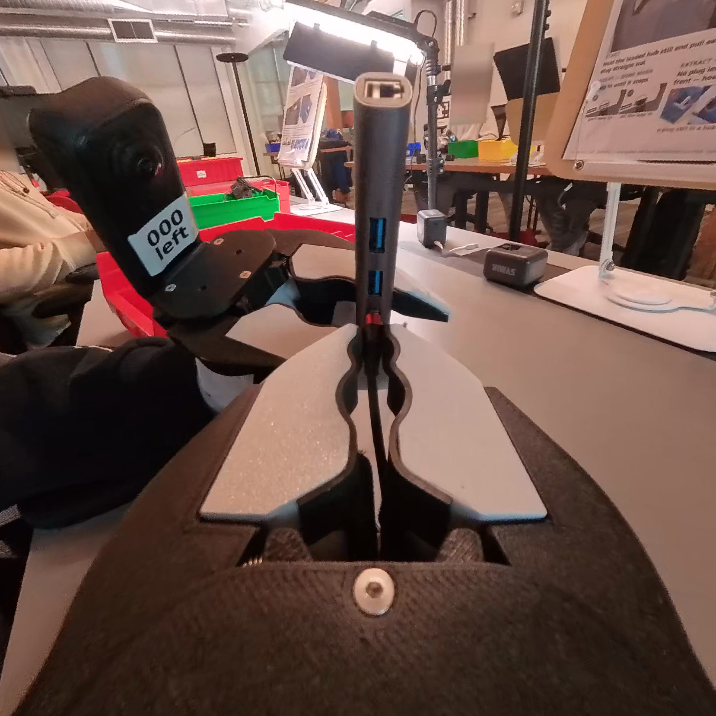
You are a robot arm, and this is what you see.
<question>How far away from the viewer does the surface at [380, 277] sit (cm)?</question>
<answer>About 12.6 cm</answer>
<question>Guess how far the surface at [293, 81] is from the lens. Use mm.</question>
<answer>About 1177 mm</answer>
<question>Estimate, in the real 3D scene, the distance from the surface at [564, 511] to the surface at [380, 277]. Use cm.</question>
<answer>About 9.0 cm</answer>
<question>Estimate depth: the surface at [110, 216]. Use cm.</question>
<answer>About 15.3 cm</answer>
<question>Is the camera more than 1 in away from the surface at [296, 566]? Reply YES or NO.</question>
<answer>YES</answer>
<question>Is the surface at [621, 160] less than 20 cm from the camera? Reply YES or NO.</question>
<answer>NO</answer>
